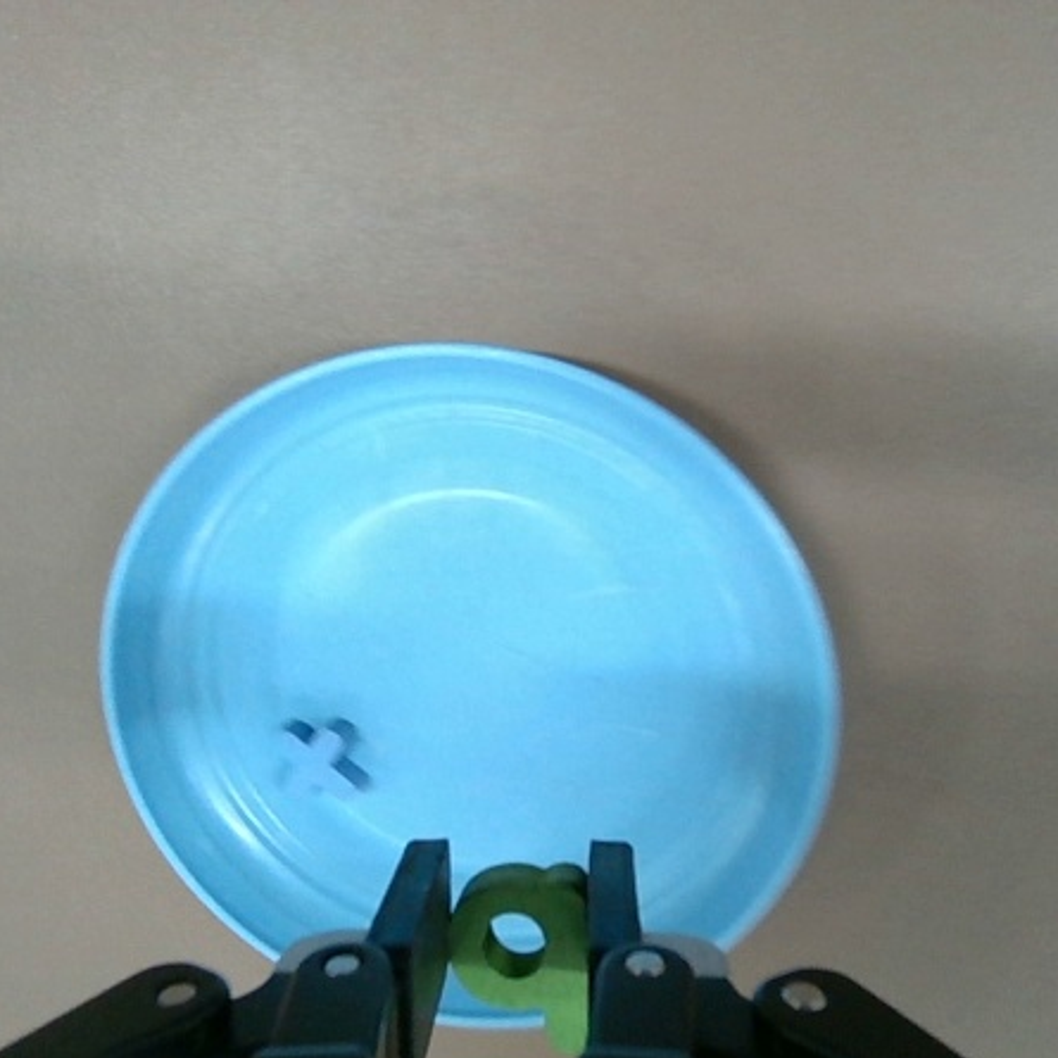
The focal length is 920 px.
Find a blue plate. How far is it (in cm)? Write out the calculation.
Pixel: (452, 593)
Edge pixels: (103, 655), (828, 640)
Span in pixels = sqrt((828 - 103)^2 + (655 - 640)^2) = 725 px
True span: about 19.3 cm
Depth = focal length * true span / span in pixels = 920 * 19.3 / 725 = 24.5 cm
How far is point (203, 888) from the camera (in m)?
0.27
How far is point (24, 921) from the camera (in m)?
0.31
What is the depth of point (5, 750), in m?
0.29
